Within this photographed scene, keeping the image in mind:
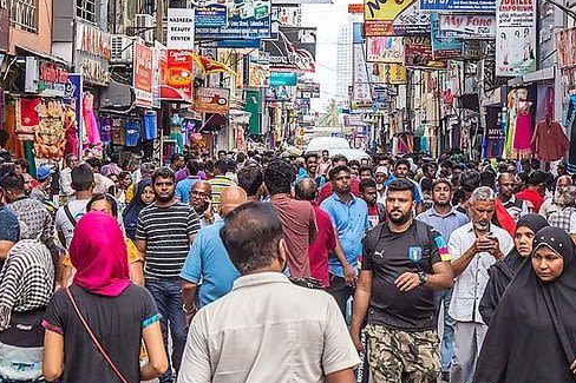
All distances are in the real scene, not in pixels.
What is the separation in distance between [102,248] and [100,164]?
570 inches

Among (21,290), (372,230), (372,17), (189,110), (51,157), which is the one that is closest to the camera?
(21,290)

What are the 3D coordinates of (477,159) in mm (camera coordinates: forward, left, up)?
(40982, -6056, 1018)

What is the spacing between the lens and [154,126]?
3639cm

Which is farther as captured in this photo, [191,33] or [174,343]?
[191,33]

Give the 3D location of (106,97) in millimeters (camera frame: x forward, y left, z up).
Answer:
(29564, 4152, 2165)

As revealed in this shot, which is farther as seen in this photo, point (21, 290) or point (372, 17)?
point (372, 17)

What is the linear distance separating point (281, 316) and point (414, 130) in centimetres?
6969

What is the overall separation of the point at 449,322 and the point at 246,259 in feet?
20.9

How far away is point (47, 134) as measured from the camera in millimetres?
21136

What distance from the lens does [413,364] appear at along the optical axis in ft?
26.7

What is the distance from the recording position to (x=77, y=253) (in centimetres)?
582

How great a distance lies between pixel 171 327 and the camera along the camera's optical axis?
10974 millimetres

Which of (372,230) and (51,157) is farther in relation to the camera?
(51,157)

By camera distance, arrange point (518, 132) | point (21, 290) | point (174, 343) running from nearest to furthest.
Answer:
point (21, 290), point (174, 343), point (518, 132)

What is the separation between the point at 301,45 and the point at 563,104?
51003 mm

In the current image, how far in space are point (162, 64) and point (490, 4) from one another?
1056cm

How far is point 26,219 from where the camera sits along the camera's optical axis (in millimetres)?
10252

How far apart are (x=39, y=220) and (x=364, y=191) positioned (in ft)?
14.4

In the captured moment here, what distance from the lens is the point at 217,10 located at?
3739 centimetres

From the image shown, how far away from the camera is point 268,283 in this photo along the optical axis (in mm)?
4610

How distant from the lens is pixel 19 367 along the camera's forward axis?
235 inches

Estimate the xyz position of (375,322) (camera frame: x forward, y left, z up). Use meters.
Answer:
(8.28, -0.57, -0.84)
